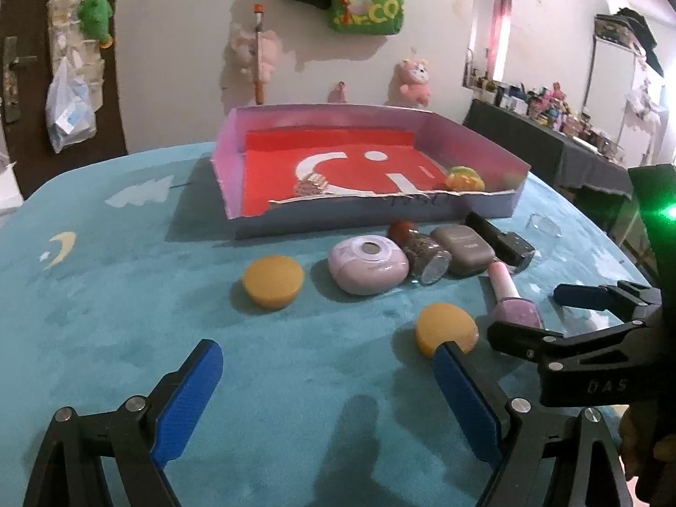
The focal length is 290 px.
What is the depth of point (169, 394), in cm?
7.3
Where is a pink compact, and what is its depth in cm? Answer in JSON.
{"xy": [369, 264], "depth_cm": 17.6}
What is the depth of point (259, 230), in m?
0.217
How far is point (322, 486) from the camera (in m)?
0.098
